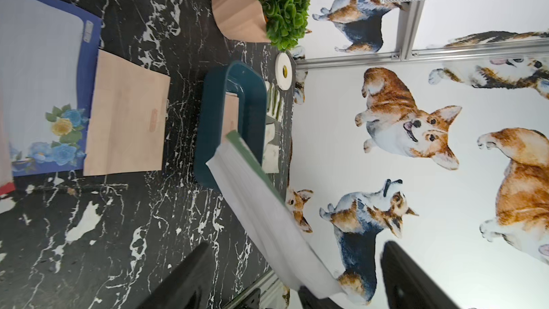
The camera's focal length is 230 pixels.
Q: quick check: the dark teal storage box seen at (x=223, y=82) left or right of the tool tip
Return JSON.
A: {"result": "left"}
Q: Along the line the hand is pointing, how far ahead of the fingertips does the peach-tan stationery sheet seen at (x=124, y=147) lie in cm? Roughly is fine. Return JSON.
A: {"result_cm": 19}
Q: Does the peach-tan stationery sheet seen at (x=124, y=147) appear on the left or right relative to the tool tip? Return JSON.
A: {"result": "left"}
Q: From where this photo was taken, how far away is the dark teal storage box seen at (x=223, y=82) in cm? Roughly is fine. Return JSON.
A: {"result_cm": 40}
